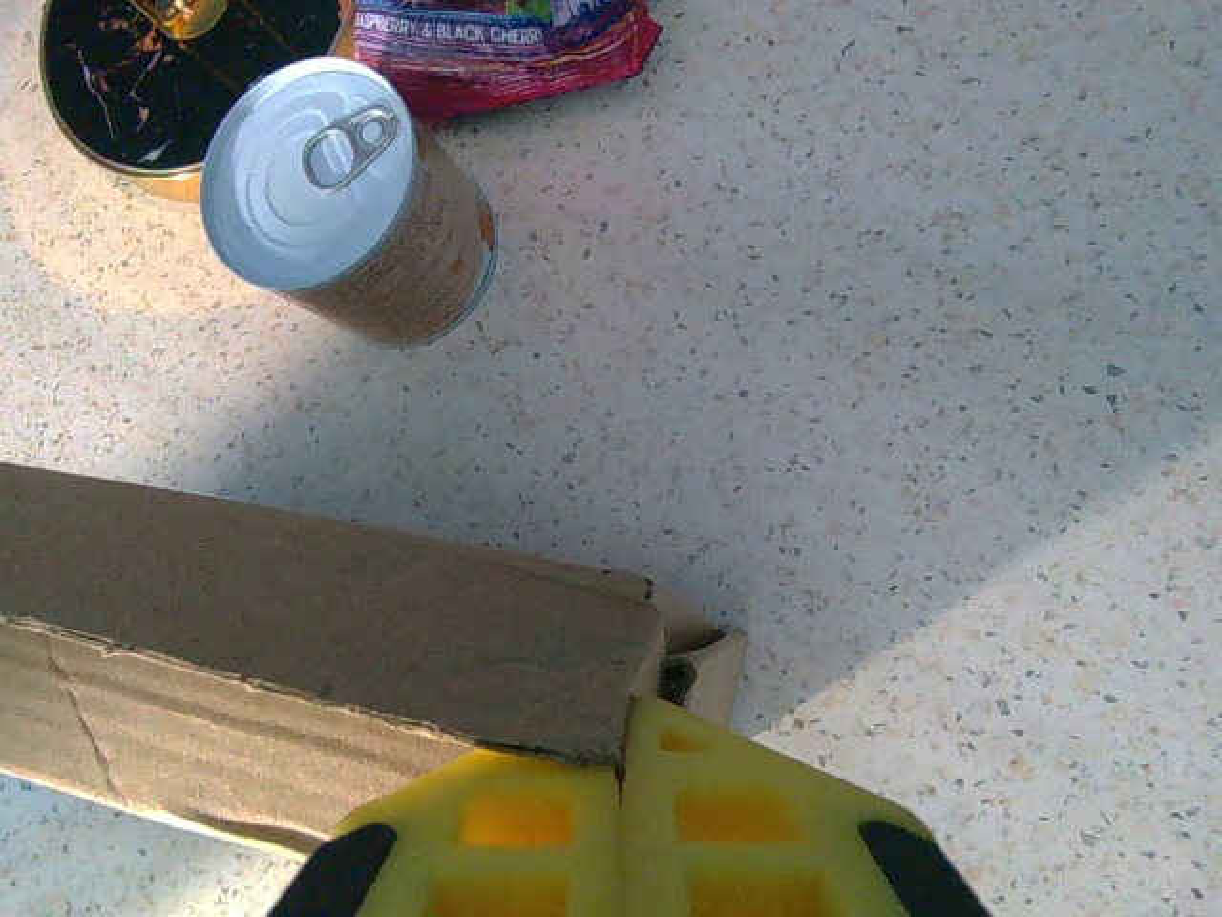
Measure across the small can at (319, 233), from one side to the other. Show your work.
Real size ≈ 6.9 cm
Edge pixels: (258, 286), (432, 139)
Size in pixels = √((432 − 258)² + (286 − 139)²) = 228 px
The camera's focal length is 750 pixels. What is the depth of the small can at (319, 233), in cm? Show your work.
Distance = focal length × real size ÷ size in pixels = 750 × 6.9 ÷ 228 = 22.7 cm
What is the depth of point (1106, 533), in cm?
21.7
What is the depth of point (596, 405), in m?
0.259
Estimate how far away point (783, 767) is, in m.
0.073
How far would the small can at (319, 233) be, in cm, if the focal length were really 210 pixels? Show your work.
Distance = focal length × real size ÷ size in pixels = 210 × 6.9 ÷ 228 = 6.4 cm
